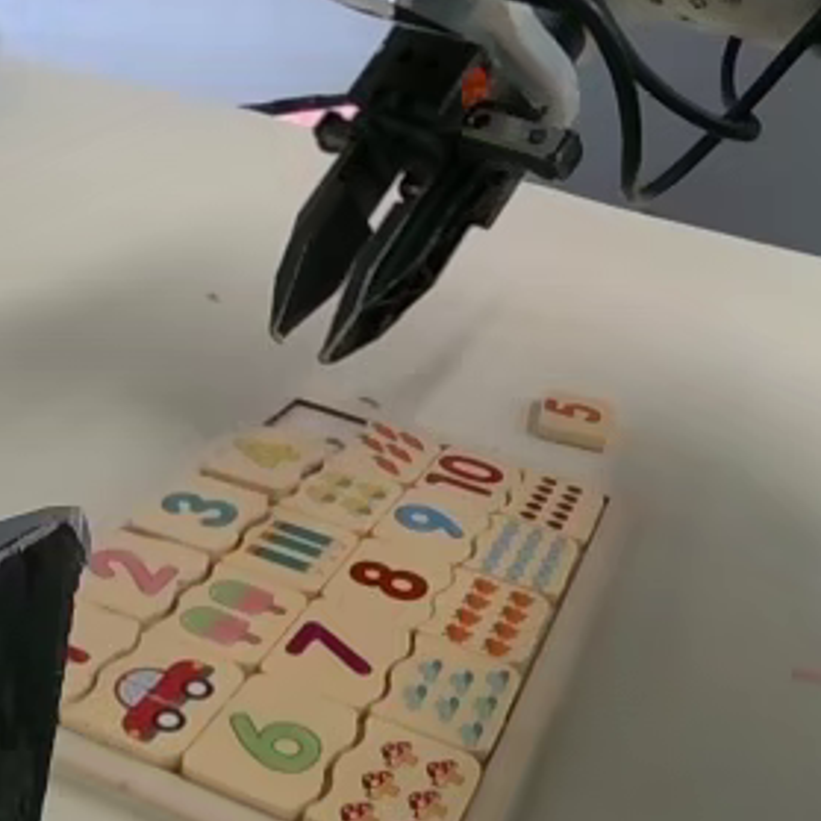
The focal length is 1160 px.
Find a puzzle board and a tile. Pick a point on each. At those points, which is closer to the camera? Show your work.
Puzzle board: pixel (325, 648), depth ≈ 27.6 cm
Tile: pixel (272, 743), depth ≈ 24.5 cm
Compare the depths: 24.5 < 27.6
Closer: tile
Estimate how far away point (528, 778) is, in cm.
25.1
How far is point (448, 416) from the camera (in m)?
0.419
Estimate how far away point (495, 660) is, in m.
0.283
